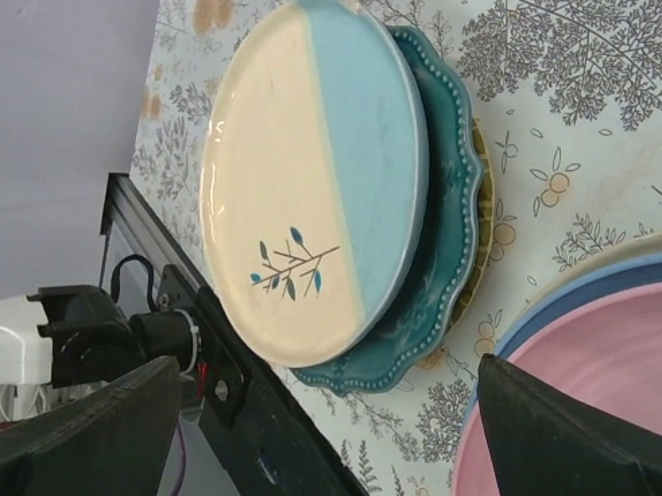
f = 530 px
Query: Lateral offset, tool tip to the teal plate located at (411, 326) (centimeters)? Reply in plain English.
Result: It's 3.9 cm right.
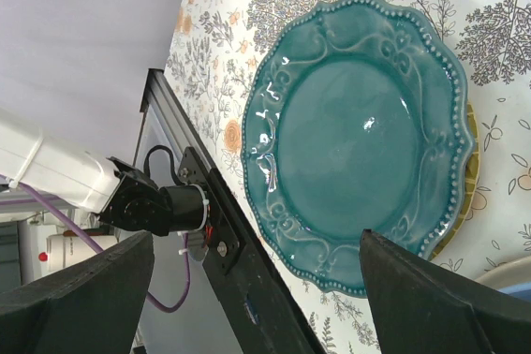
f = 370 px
Query: Lateral offset, tool tip to the teal plate located at (358, 140) (centimeters)? Reply in plain English.
Result: It's 6.9 cm right.
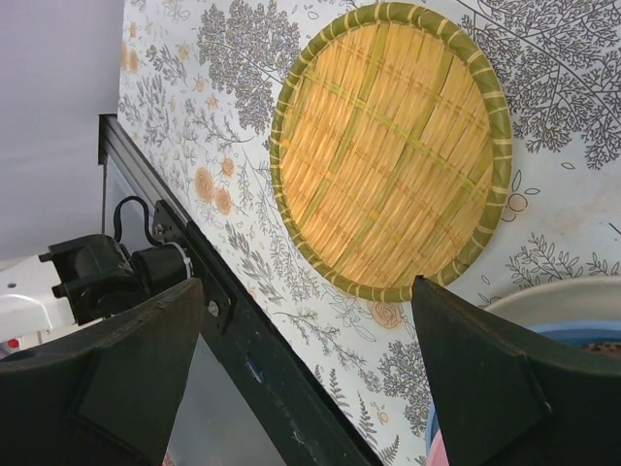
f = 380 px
Query: Lateral offset, tool tip to the straw plate located at (391, 150) (centimeters)? Reply in plain English.
Result: It's 5.1 cm right.
